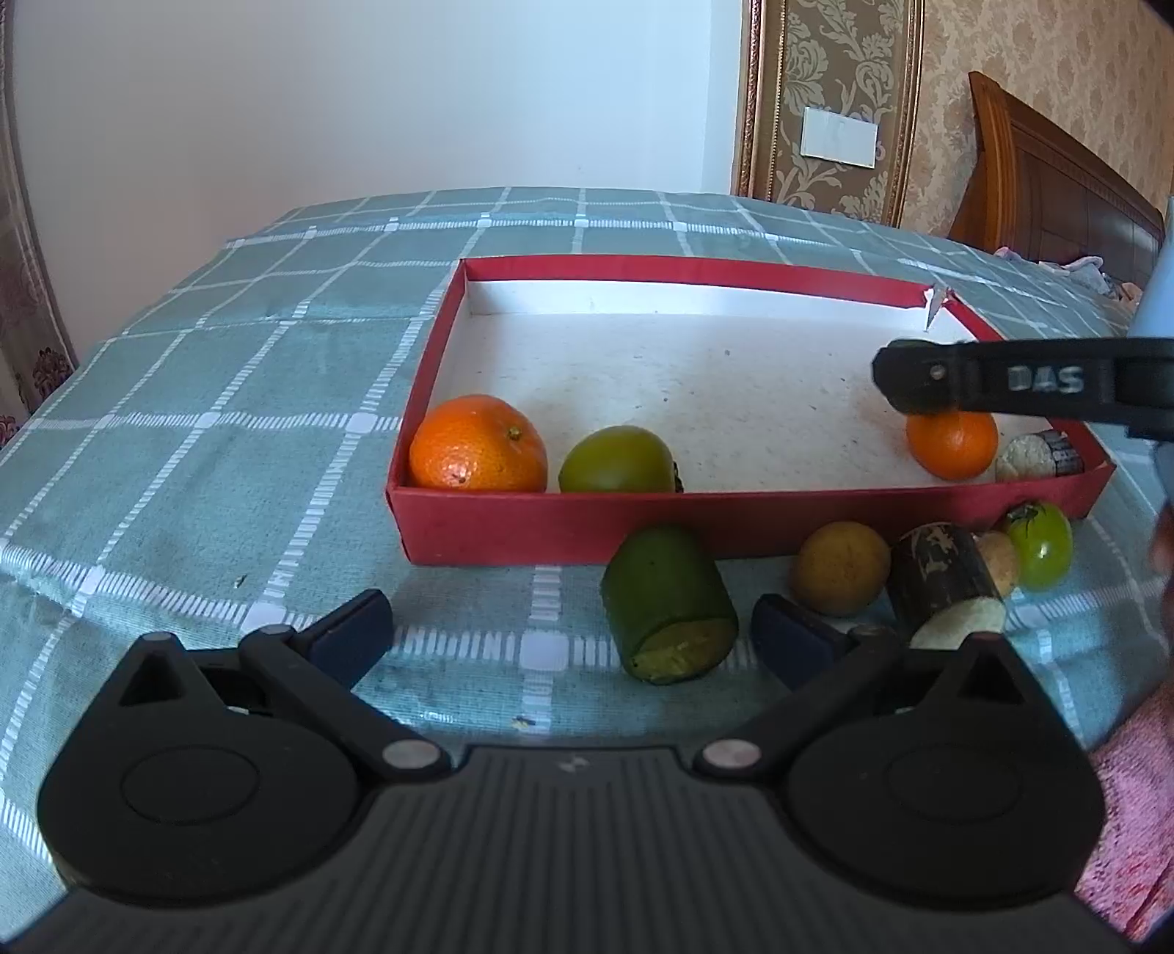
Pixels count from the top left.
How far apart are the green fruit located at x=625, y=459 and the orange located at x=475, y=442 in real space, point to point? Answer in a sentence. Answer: The orange located at x=475, y=442 lies at a distance from the green fruit located at x=625, y=459 of about 4.3 centimeters.
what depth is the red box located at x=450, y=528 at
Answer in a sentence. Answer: The range from the camera to the red box located at x=450, y=528 is 15.2 centimeters.
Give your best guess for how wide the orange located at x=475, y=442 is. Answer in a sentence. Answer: From the image, the width of the orange located at x=475, y=442 is estimated at 4.0 centimeters.
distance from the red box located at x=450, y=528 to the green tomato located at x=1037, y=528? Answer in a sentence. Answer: The estimated distance from the green tomato located at x=1037, y=528 to the red box located at x=450, y=528 is 20.1 centimeters.
